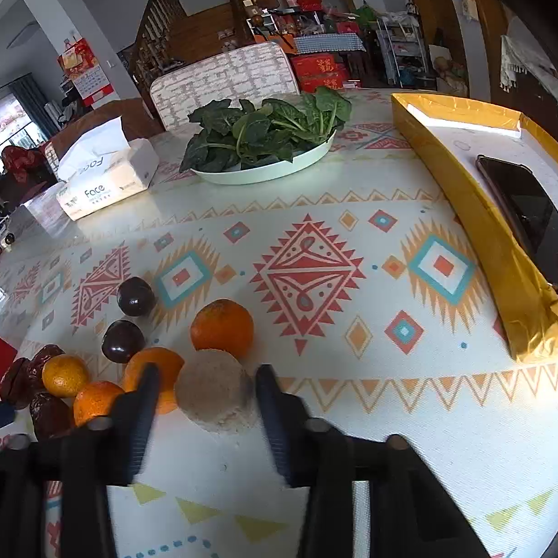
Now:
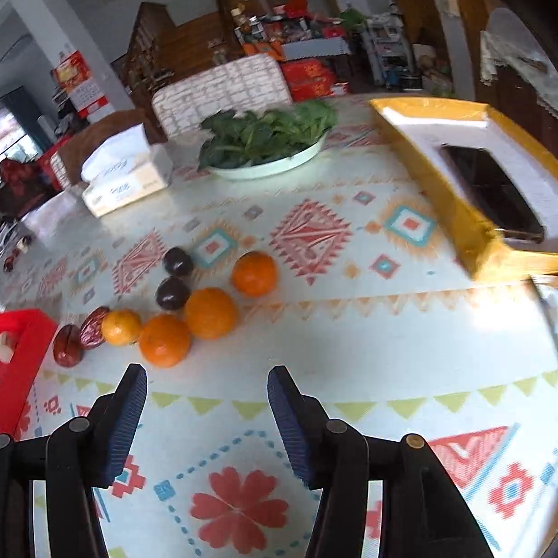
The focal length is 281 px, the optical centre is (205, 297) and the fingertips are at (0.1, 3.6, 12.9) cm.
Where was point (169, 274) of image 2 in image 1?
[122, 314]
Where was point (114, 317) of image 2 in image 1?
[55, 366]
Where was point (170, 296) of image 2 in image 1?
[116, 347]
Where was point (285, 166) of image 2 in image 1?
[284, 170]
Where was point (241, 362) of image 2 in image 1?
[194, 452]
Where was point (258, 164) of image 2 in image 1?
[251, 167]
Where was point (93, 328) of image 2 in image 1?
[37, 371]
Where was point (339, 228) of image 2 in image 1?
[348, 264]
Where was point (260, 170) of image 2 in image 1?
[253, 174]
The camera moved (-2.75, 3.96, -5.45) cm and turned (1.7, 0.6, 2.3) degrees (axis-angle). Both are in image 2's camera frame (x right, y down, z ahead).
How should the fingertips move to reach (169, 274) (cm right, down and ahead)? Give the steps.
Match in image 1: (122, 314)
Lens distortion: small
Without the rotation = (122, 314) rotated by (-1.7, -0.6, -2.3) degrees = (120, 326)
Disparity in y = 326 - 274 = 52 px
Pixels from centre = 326 - 297 = 29 px
Depth = (focal length · move down - pixels from centre · move ahead) / disparity = (281 · 3.96 - 29 · (-5.45)) / 52 = (1112.76 - (-158.05)) / 52 = 1270.81 / 52 = 24.4 cm
Right of the camera = (x - centre x) · depth / focal length = (169 - 205) · 24.4 / 281 = -3.1 cm
Down from the camera = (y - centre y) · depth / focal length = (274 - 297) · 24.4 / 281 = -2.0 cm
Offset = (right, down, depth) - fingertips = (-3.1, -2.0, 24.4) - (0.1, 3.6, 12.9) = (-3.2, -5.6, 11.5) cm
Between the fingers? no
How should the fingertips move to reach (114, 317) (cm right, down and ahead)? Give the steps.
Match in image 1: (55, 366)
Lens distortion: too large to triangulate
Depth ≈ 20.9 cm
Right of the camera ≈ -7.1 cm
Down from the camera ≈ 1.6 cm
Offset = (right, down, depth) - fingertips = (-7.1, 1.6, 20.9) - (0.1, 3.6, 12.9) = (-7.2, -2.0, 8.0) cm
Between the fingers? no
